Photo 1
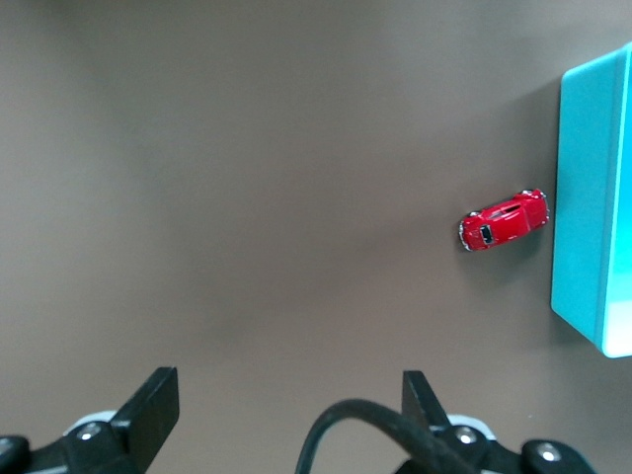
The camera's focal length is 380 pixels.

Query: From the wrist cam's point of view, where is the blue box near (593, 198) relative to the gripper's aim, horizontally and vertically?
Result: Right 10.6 in / up 3.0 in.
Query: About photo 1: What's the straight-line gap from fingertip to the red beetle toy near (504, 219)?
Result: 11.9 in.
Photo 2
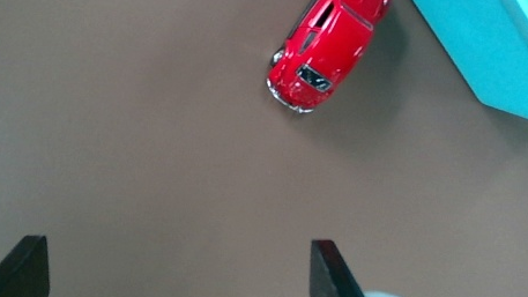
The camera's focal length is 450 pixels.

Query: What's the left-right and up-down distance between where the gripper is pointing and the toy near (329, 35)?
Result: Right 3.1 in / up 3.0 in.
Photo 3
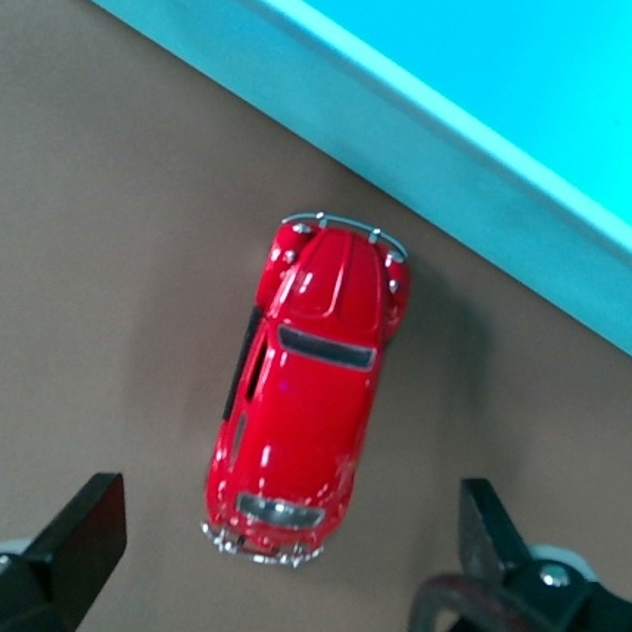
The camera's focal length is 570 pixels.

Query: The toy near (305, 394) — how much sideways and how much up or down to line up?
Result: Right 0.1 in / up 1.3 in.
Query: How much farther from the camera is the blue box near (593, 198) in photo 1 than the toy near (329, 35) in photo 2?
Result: 3.9 in.
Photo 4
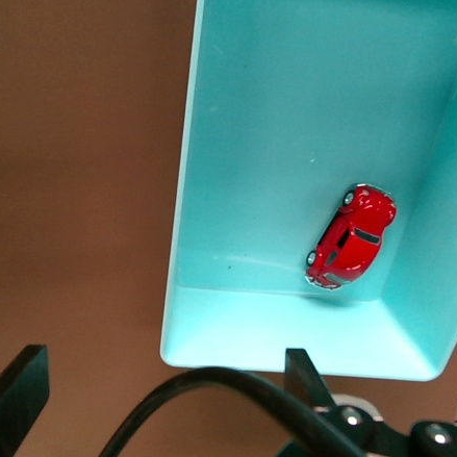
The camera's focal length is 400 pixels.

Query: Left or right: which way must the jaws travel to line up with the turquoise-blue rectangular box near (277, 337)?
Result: Right.
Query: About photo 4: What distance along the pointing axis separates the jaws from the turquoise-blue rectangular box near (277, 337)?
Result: 7.6 in.
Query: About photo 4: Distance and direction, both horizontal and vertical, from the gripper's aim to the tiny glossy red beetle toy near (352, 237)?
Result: Right 6.0 in / up 0.4 in.
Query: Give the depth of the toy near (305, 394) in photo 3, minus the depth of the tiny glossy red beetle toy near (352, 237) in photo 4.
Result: -8.3 in.
